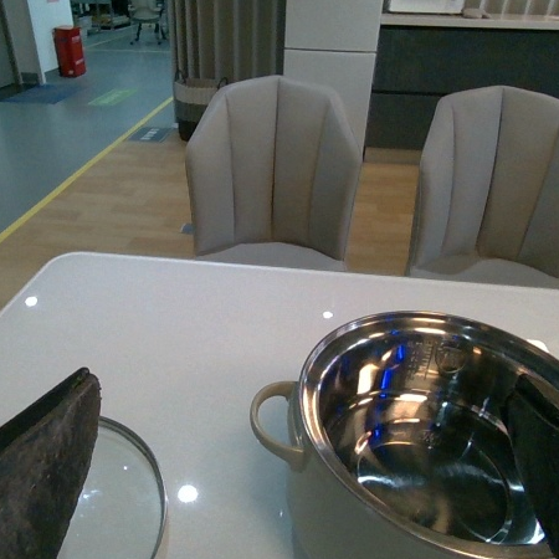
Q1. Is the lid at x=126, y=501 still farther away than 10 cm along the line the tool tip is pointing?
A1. yep

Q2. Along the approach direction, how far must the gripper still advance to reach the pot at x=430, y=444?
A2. 25.0 cm

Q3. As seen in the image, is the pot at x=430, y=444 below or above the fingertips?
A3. below

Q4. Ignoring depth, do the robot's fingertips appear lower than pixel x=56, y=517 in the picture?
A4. nope

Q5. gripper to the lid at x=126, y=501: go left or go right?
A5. left

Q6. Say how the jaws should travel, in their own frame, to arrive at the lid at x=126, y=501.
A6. 12.9 cm left; 33.8 cm down; 22.1 cm forward

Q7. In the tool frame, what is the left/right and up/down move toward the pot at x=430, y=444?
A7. 15.8 cm right; 29.5 cm down

